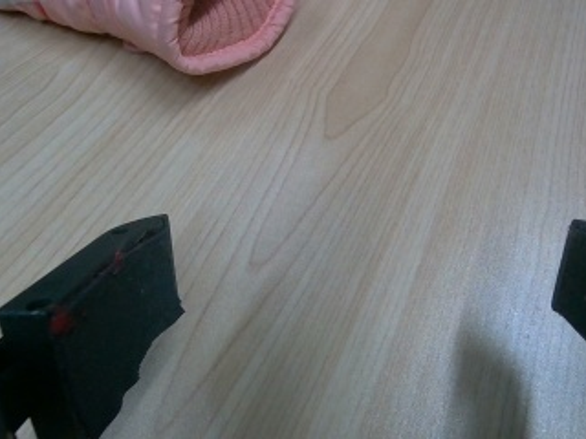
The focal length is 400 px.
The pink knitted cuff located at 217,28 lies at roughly 16 centimeters from the camera.
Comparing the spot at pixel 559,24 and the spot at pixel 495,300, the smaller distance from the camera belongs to the spot at pixel 495,300.
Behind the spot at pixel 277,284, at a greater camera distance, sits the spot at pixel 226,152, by 3 centimeters.
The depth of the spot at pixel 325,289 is 12 centimeters.
